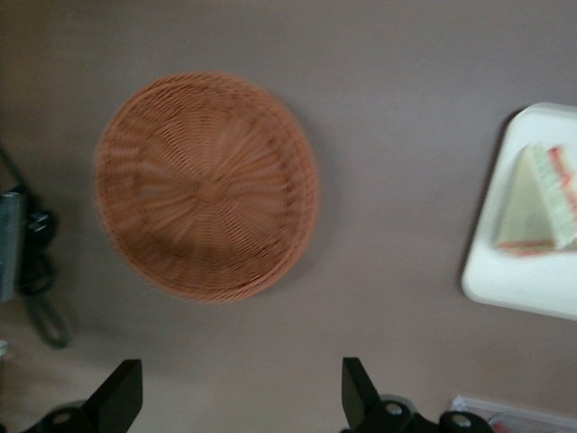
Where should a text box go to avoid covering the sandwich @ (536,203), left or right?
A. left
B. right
A.

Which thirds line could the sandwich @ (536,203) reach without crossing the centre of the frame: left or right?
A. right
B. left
A.

